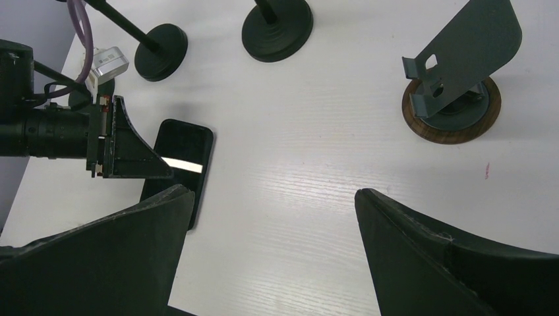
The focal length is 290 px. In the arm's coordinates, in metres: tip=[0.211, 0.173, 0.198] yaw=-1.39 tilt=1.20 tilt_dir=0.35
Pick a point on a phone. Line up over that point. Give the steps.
Phone: pixel (183, 146)
Spot straight below the gripper: (342, 219)
Gap right in the picture ~ -0.230 m
Gap up in the picture ~ 0.112 m
Picture right, in the arm's axes = (cos(yaw), sin(yaw)) = (cos(-1.39), sin(-1.39)) = (0.180, -0.984)
Picture up, in the arm's axes = (-sin(yaw), cos(yaw)) = (0.984, 0.180)
Move = gap right * picture right + gap up * picture up = -0.230 * (0.180, -0.984) + 0.112 * (0.984, 0.180) = (0.069, 0.246) m
Target = tip + move = (0.211, 0.173) + (0.069, 0.246) = (0.280, 0.419) m
Distance to move = sqrt(0.069**2 + 0.246**2) = 0.255 m
Lined up already (within 0.02 m)? 0.255 >= 0.02, so no
